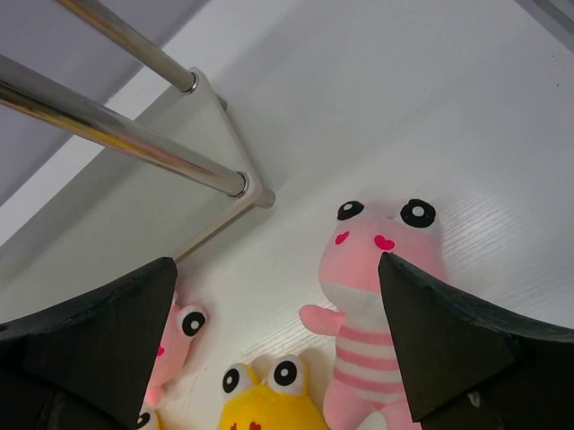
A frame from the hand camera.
Question: The pink toy located at (365, 385) right of the gripper? Yes or no?
Answer: Yes

Question: The pink toy located at (365, 385) is how far from the camera?
Answer: 28.4 cm

